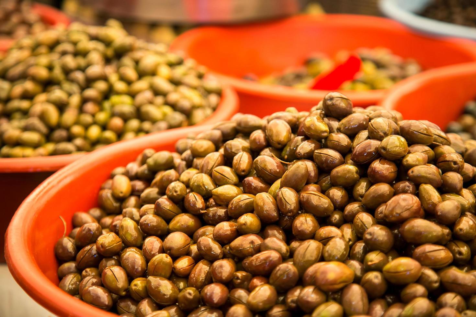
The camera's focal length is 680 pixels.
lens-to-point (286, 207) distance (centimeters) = 47.9
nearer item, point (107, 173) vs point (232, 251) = point (232, 251)
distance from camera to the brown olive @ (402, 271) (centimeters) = 44.6
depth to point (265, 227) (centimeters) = 49.0
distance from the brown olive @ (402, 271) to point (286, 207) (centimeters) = 9.1
